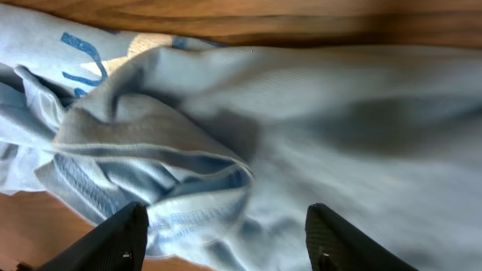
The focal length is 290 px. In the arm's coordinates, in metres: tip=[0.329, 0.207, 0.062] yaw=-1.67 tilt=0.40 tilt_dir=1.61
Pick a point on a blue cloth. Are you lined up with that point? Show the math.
Blue cloth: at (231, 135)
Going straight down, the gripper lands at: (268, 138)
Error right in the image ≈ -0.018 m
Error up in the image ≈ -0.002 m
Image right, in the arm's axes = (cos(yaw), sin(yaw)) = (cos(-1.67), sin(-1.67)) = (-0.099, -0.995)
Image up, in the arm's axes = (-sin(yaw), cos(yaw)) = (0.995, -0.099)
Move = error right · image right + error up · image up = -0.018 · (-0.099, -0.995) + (-0.002) · (0.995, -0.099) = (0.000, 0.018) m
Target = tip + move = (0.329, 0.207) + (0.000, 0.018) = (0.329, 0.225) m
Distance to move = √(0.000² + 0.018²) = 0.018 m
Lined up (within 0.02 m)? 0.018 < 0.02, so yes
